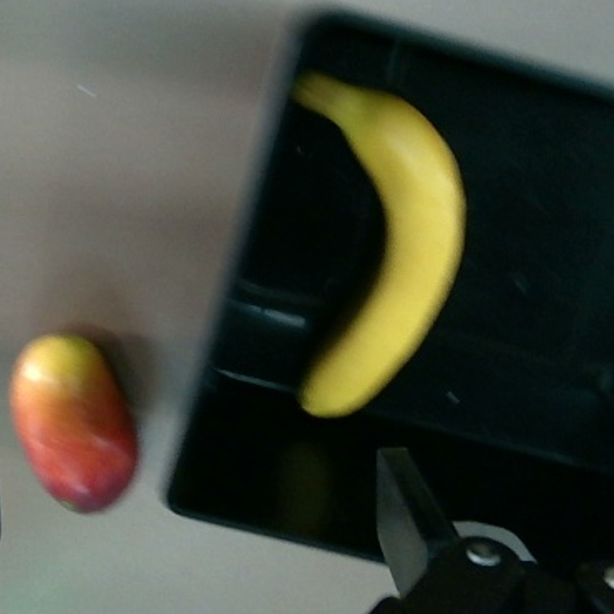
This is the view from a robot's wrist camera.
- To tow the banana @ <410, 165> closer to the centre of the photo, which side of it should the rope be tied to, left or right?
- left
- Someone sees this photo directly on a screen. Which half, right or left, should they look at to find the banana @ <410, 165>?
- right
